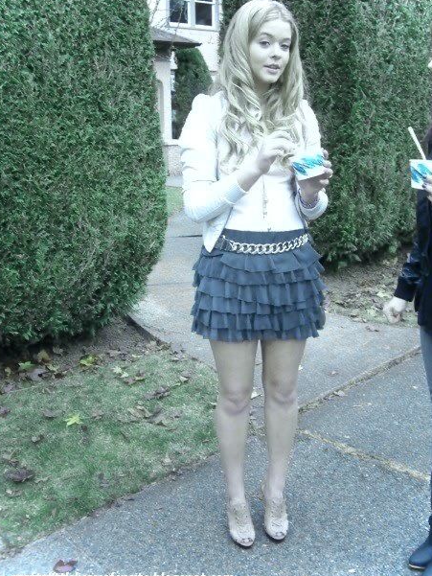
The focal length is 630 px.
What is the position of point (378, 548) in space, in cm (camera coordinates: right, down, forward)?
(66, 106, 257)

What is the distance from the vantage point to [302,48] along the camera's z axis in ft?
18.0

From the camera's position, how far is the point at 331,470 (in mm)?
3155

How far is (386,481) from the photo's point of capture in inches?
120

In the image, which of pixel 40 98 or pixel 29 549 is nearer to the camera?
pixel 29 549

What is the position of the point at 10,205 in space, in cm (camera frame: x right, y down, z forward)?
(-118, -47, 364)

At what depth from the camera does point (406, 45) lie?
5.85 metres

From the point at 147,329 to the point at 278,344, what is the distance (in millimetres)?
2402

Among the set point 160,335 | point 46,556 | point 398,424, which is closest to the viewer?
point 46,556

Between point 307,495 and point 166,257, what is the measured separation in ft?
14.3

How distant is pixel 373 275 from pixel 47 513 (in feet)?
14.4

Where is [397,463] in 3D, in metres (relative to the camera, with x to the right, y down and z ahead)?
(0.92, 0.89, 3.21)

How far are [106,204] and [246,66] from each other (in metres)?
1.95

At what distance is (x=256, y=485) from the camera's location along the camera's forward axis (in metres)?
3.03

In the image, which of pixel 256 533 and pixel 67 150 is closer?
pixel 256 533

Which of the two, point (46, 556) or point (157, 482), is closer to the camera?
point (46, 556)

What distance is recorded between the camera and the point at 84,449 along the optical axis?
3253 mm

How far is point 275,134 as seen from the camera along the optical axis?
2.18 m

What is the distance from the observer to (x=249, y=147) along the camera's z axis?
235 cm

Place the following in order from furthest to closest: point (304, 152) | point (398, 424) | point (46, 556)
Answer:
point (398, 424)
point (46, 556)
point (304, 152)

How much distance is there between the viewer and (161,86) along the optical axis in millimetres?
17498

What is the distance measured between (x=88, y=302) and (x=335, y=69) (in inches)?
118

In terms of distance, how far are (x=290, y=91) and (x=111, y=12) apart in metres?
2.01
